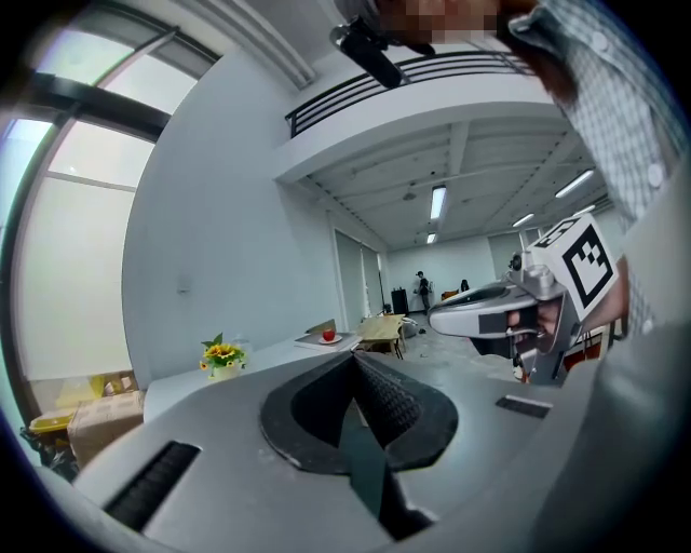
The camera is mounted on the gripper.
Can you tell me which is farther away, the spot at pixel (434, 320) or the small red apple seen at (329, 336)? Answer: the small red apple seen at (329, 336)
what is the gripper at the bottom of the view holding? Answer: it isn't holding anything, its jaws are empty.
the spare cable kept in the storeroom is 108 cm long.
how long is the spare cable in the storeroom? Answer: 108 cm
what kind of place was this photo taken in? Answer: it's a big indoor room with white walls, ceiling lights and a railed balcony above.
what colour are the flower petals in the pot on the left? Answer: yellow
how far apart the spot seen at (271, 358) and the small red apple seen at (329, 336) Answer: about 0.39 m
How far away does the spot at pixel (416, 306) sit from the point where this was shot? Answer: about 5.31 m
